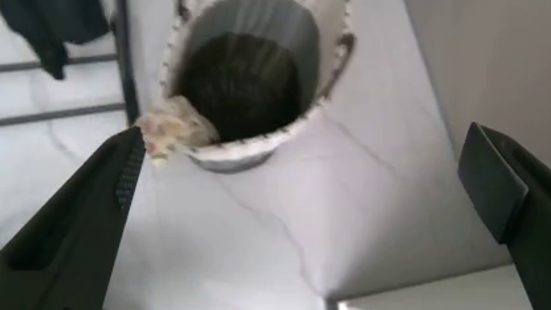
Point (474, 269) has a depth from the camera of 133.1 centimetres.
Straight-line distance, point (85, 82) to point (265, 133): 49.6 centimetres.
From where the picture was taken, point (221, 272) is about 110.5 centimetres away.
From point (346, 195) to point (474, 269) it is 47.8 centimetres.
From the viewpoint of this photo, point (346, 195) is 125.5 centimetres away.
